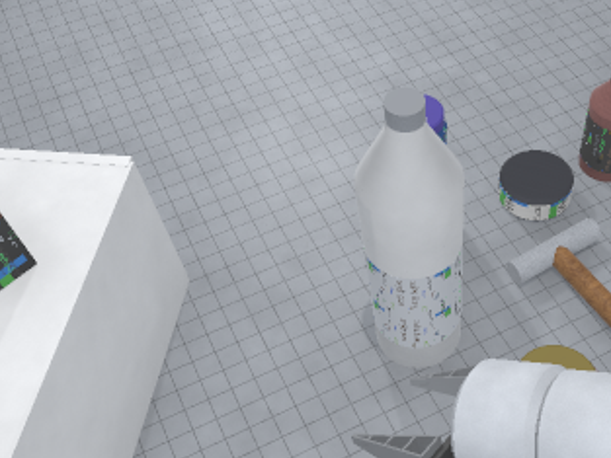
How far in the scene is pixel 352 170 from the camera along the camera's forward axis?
37.99 inches

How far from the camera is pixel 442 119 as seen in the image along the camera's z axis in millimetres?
787

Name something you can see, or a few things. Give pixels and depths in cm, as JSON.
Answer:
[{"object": "can", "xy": [535, 186], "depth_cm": 86.3}]

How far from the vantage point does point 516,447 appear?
39.2 cm

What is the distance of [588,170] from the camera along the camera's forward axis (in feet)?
2.956

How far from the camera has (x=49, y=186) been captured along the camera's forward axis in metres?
0.750
